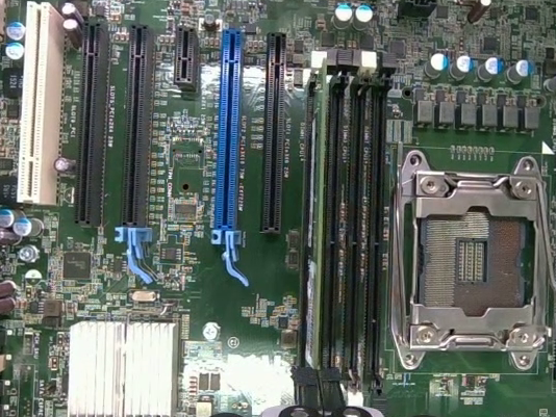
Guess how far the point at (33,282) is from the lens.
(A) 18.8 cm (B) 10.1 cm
A

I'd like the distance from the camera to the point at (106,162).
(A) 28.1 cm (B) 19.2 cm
B

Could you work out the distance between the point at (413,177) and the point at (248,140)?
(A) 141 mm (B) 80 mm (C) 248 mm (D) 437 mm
B

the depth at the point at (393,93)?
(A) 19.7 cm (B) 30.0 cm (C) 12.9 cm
A

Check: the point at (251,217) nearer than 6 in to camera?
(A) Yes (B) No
B

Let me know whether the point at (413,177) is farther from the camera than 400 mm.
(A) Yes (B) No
B

